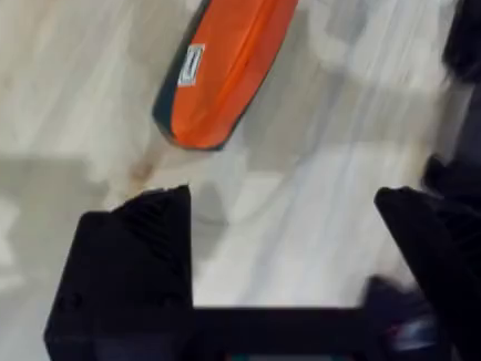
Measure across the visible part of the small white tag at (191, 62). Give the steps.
Real span ≈ 4.0 cm
Opposite edges: (184, 87), (197, 43)
Apparent span = √((197 − 184)² + (87 − 43)²) = 46 px
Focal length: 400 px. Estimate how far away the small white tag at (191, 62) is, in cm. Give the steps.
Depth = focal length × real span ÷ apparent span = 400 × 4.0 ÷ 46 = 34.8 cm
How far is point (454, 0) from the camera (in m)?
0.561
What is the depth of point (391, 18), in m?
0.511
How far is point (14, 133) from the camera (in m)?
0.332
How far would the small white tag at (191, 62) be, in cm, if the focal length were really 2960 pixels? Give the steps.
Depth = focal length × real span ÷ apparent span = 2960 × 4.0 ÷ 46 = 257.4 cm
